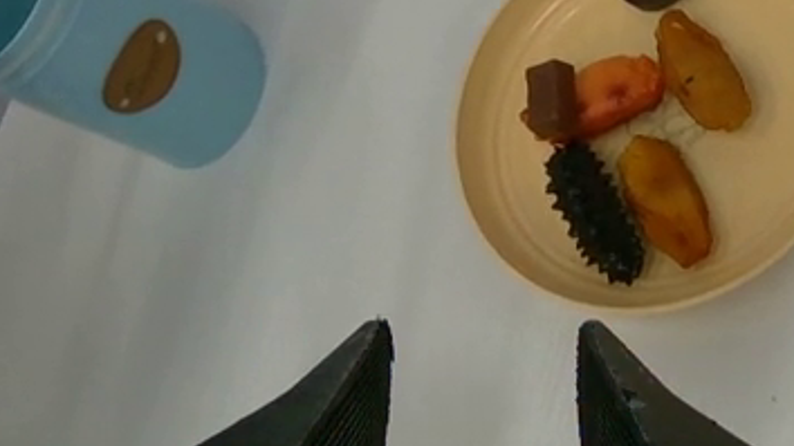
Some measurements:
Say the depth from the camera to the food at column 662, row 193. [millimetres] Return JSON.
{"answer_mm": 395}
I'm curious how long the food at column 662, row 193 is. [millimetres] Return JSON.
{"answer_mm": 64}
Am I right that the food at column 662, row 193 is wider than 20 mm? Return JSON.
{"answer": true}
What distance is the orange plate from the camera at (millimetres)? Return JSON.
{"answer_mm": 410}
